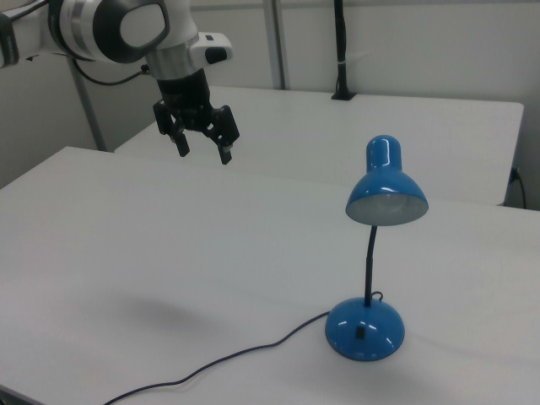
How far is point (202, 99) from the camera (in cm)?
80.3
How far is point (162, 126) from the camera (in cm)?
88.4
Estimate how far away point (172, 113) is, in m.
0.852
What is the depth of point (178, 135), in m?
0.894
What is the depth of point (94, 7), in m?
0.633
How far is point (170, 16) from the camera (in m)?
0.708
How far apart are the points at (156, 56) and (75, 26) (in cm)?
12.2
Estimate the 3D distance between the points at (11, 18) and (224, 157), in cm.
36.4
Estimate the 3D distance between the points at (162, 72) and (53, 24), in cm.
15.6
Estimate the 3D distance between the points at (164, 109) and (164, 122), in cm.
2.5
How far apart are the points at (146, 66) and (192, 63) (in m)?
0.077
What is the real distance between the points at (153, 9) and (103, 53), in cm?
8.6
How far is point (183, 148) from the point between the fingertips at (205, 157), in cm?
4.5
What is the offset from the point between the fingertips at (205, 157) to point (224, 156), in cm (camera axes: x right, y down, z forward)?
3.7, 0.2, -3.7
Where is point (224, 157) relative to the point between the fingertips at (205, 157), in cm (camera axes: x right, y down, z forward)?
3.6, 0.3, -3.8
